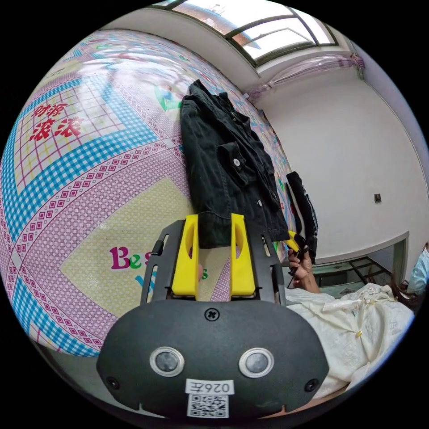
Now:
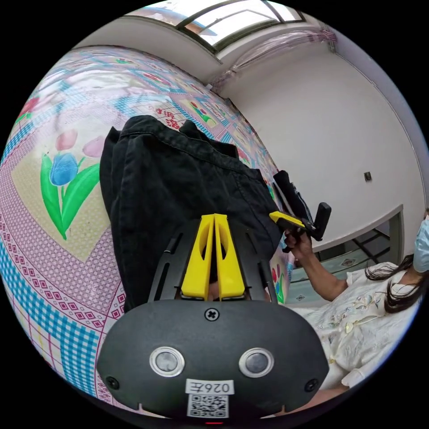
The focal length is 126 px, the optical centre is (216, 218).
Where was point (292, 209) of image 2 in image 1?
[299, 209]
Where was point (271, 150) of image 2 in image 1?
[292, 161]
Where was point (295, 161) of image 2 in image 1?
[311, 174]
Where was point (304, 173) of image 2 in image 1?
[317, 186]
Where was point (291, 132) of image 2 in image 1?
[311, 148]
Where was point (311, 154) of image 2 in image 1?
[326, 170]
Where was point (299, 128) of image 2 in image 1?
[319, 145]
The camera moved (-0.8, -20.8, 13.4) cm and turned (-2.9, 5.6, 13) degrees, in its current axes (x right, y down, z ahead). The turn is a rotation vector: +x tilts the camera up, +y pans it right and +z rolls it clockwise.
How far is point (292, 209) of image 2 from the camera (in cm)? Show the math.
Match in image 1: (299, 209)
Lens distortion: too large to triangulate
Depth by eye ~ 84.8 cm
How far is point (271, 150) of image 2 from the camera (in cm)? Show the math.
Match in image 1: (292, 161)
Lens distortion: too large to triangulate
Depth by eye ~ 136.6 cm
